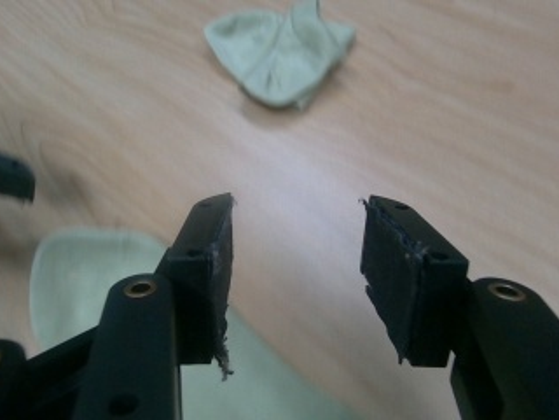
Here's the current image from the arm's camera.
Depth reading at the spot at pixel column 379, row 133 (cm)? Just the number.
23.0
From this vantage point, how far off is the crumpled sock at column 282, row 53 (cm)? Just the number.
25.4
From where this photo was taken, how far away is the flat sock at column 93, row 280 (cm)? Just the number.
18.8
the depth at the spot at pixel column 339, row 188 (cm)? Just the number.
21.3
